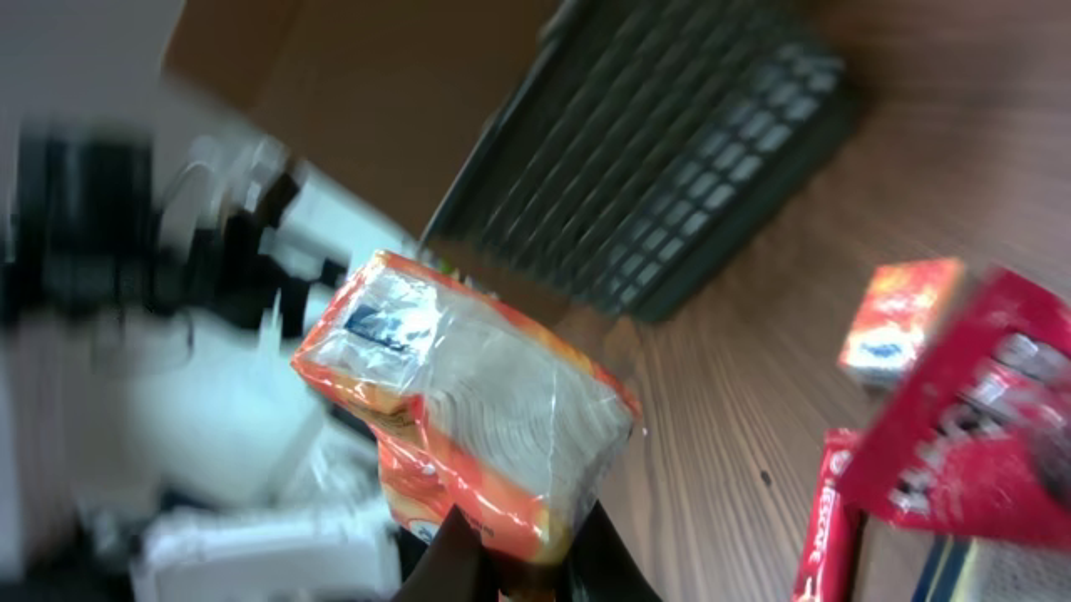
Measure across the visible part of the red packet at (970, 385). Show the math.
True size ≈ 10.1 cm
Edge pixels: (951, 534), (984, 284)
Size in pixels = √((984 − 951)² + (534 − 284)²) = 252 px
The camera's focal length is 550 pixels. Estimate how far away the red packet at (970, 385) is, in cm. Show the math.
Depth = focal length × true size / size in pixels = 550 × 10.1 / 252 = 22.0 cm
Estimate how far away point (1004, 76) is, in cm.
37.4
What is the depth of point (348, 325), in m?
0.079
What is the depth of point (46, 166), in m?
0.340
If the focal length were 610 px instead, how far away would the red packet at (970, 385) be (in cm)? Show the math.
Depth = focal length × true size / size in pixels = 610 × 10.1 / 252 = 24.4 cm
